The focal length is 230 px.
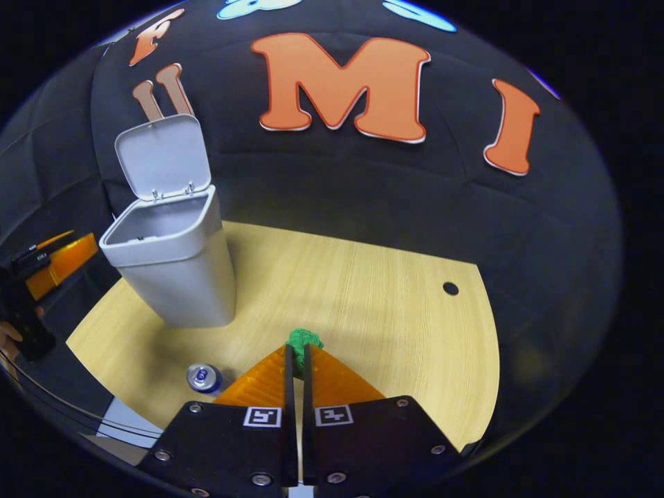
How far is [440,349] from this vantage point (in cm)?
43.3

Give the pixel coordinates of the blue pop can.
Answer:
(203, 378)

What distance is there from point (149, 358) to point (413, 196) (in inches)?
32.03

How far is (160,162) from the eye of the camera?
0.322m

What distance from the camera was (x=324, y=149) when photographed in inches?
19.44

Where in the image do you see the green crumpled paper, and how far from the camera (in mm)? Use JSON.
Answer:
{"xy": [303, 340], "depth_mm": 144}

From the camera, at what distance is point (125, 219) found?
0.310 meters

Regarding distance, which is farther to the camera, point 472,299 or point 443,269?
point 443,269

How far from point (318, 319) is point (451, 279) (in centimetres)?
44.3

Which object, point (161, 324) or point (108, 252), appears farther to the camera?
point (161, 324)

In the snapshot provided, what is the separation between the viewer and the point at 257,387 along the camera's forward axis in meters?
0.082

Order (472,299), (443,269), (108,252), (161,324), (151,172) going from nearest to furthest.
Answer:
(108,252) → (151,172) → (161,324) → (472,299) → (443,269)

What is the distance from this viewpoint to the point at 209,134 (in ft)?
1.484

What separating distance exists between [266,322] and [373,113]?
0.598 m

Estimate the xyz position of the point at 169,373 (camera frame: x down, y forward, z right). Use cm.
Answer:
(31.1, 31.5, -33.6)

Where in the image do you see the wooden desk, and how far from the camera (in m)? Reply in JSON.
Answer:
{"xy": [385, 304], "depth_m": 0.548}

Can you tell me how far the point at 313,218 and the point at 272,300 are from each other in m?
0.299

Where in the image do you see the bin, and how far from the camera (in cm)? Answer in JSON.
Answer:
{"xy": [177, 269], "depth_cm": 30.5}

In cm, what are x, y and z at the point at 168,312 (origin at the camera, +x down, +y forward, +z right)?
(16.1, 37.5, -35.1)

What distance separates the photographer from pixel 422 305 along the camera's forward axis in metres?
0.549

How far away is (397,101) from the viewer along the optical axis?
0.371 metres
